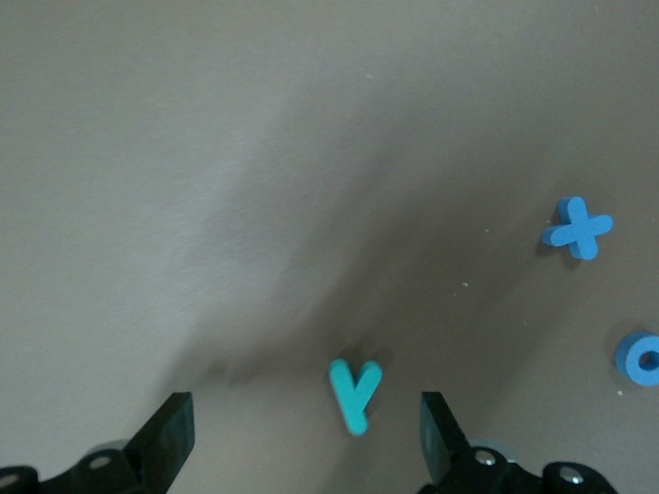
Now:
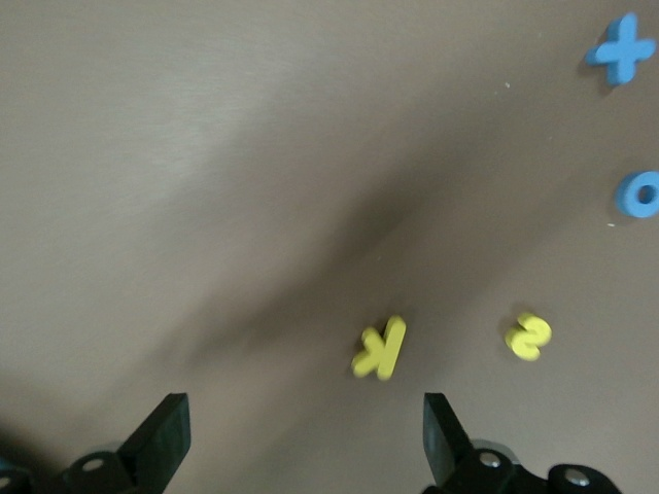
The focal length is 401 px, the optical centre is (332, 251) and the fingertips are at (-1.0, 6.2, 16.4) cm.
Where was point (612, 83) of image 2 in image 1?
[577, 258]
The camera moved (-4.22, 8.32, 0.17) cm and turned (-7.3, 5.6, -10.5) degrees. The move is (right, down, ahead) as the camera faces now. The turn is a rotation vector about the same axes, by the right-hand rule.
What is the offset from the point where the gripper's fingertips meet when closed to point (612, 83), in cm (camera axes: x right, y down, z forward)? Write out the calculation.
Match in image 1: (577, 258)
Lens distortion: small
Corrected for the turn = (577, 258) rotated by (7.3, -5.6, 10.5) degrees = (526, 247)
Disparity in y = 247 - 83 = 164 px
Pixels from centre = 247 - 251 = -4 px
Depth = (focal length * move down - pixels from centre * move ahead) / disparity = (401 * 8.32 - (-4) * 0.17) / 164 = (3336.32 - (-0.68)) / 164 = 3337 / 164 = 20.3 cm
Right of the camera ≈ 14.3 cm
Down from the camera ≈ -8.7 cm
Offset = (right, down, depth) - fingertips = (14.3, -8.7, 20.3) - (-1.0, 6.2, 16.4) = (15.3, -14.9, 3.9) cm
Would the fingertips close on that exact spot? no
